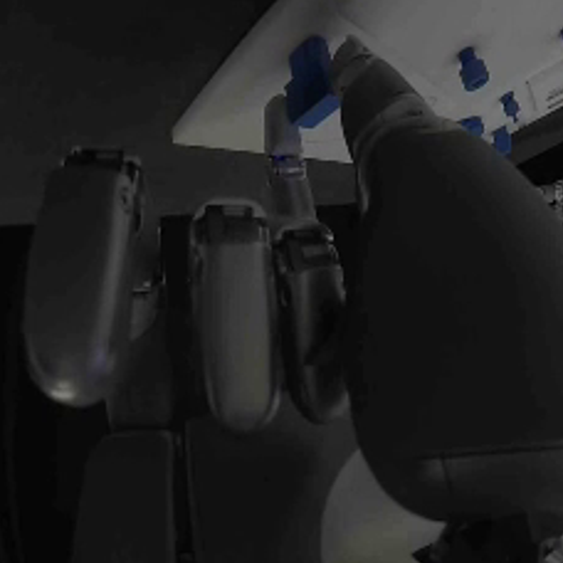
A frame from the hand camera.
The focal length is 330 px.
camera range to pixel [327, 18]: 0.110m
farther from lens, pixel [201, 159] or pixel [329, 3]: pixel [201, 159]
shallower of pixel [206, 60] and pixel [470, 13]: pixel [470, 13]
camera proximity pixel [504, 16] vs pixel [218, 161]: pixel [504, 16]
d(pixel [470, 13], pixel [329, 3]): 0.058m
